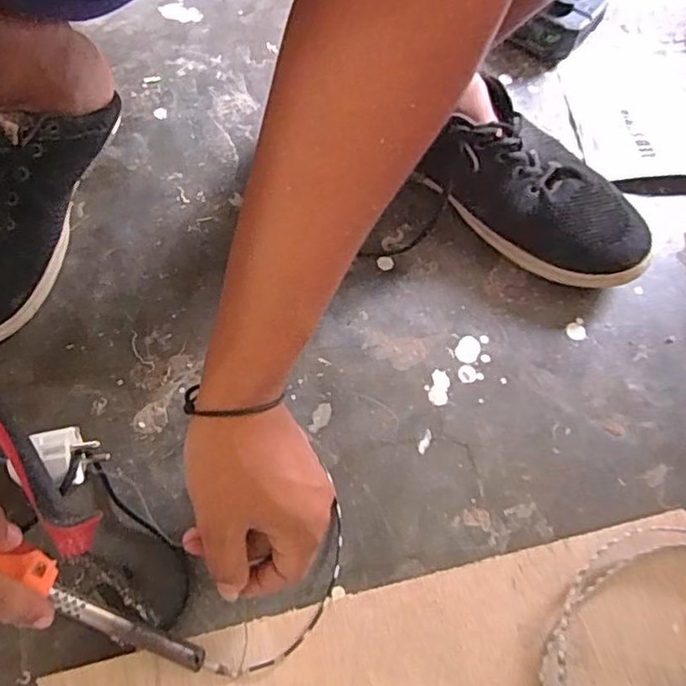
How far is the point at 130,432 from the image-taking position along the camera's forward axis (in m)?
0.41

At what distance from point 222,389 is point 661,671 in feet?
0.97

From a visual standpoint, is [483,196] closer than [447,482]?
No

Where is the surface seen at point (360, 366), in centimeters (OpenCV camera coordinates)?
(0.9, 1.7, 45.5)

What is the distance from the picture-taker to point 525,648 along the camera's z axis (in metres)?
0.37

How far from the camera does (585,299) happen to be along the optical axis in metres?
0.51

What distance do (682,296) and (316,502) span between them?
1.184ft

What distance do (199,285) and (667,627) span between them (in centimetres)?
36.7

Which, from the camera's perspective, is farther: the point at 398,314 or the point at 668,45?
the point at 668,45

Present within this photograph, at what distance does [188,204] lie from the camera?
492 millimetres

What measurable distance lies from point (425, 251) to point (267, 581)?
0.28 metres

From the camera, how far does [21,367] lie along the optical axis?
41.1cm

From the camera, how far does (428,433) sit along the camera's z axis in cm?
43.9

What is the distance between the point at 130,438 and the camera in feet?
1.33

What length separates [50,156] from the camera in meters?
0.42

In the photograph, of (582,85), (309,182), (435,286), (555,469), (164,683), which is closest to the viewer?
(309,182)

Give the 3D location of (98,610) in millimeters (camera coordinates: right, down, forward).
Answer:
(-131, 142, 310)

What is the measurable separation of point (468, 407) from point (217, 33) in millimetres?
424

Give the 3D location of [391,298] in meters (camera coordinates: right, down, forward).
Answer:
(0.033, -0.034, 0.482)

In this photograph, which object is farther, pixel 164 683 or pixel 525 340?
pixel 525 340

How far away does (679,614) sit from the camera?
0.40m

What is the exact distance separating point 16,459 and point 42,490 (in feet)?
0.08

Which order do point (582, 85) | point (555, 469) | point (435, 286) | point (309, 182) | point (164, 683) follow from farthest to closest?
point (582, 85), point (435, 286), point (555, 469), point (164, 683), point (309, 182)
